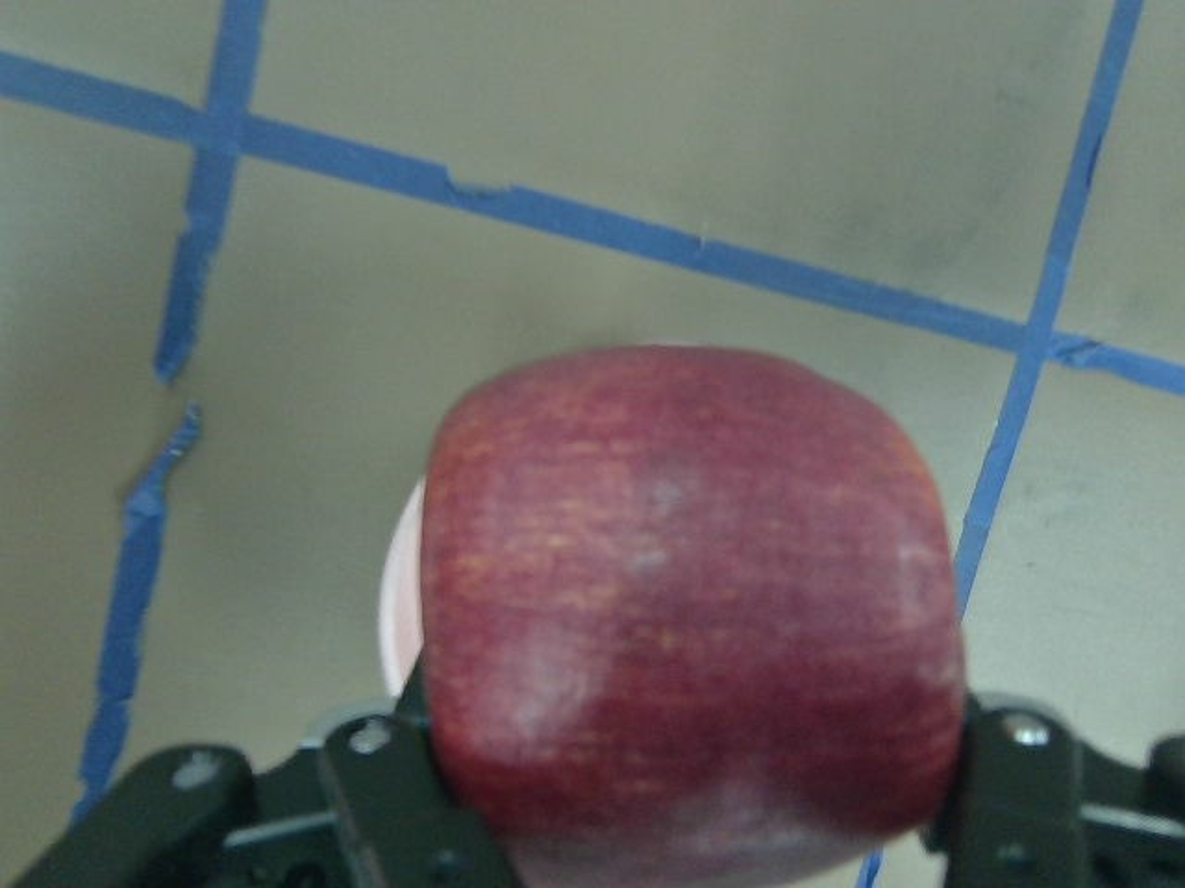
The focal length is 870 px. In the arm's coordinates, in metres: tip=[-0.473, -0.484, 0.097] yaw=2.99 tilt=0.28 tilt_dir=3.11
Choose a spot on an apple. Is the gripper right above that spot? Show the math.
Apple: at (693, 642)
Spot straight below the gripper: (566, 523)
Error right in the image ≈ -0.017 m (measured parallel to the ground, though from here the point appears right of the landing spot)
Error up in the image ≈ 0.028 m (measured parallel to the ground, though from here the point appears below the landing spot)
Image right, in the arm's axes = (cos(yaw), sin(yaw)) = (cos(2.99), sin(2.99)) = (-0.989, 0.151)
Image up, in the arm's axes = (-sin(yaw), cos(yaw)) = (-0.151, -0.989)
Move = error right × image right + error up × image up = -0.017 × (-0.989, 0.151) + 0.028 × (-0.151, -0.989) = (0.013, -0.030) m
New position = tip + move = (-0.473, -0.484) + (0.013, -0.030) = (-0.460, -0.514) m
Distance to move = √(0.013² + (-0.030)²) = 0.033 m
Lined up (within 0.02 m)? 0.033 ≥ 0.02, so no
